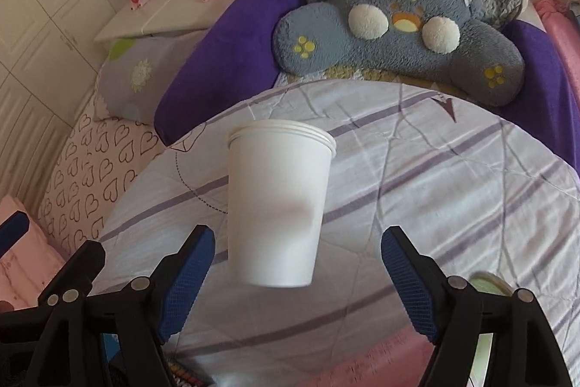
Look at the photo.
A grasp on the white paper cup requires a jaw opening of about 58 mm.
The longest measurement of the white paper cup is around 93 mm.
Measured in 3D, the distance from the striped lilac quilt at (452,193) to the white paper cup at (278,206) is 133 mm.
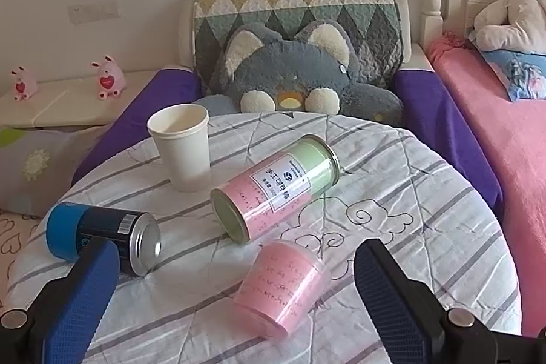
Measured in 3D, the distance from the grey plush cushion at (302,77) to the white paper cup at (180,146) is 648 mm.
